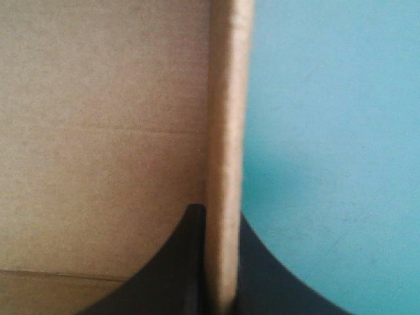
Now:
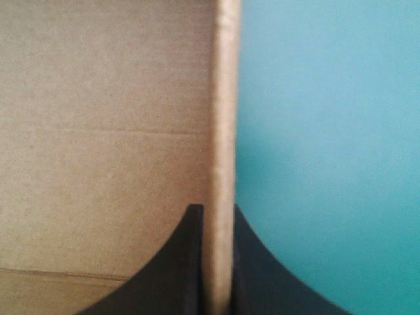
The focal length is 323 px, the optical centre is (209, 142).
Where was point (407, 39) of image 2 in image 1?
out of view
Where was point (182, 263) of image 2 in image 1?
on the gripper
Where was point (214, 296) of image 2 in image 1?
moved
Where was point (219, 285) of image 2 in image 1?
moved
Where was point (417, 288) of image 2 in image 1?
out of view
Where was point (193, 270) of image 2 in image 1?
on the gripper
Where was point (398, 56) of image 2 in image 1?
out of view
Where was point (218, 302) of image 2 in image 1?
moved
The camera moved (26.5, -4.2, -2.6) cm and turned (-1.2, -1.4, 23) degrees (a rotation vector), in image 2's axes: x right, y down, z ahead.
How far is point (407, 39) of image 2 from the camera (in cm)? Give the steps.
In image 1: out of view, so can't triangulate
Estimated depth ≈ 18.6 cm
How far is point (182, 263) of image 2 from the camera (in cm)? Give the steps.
In image 1: it moves with the camera, so can't triangulate
Estimated depth ≈ 7.9 cm
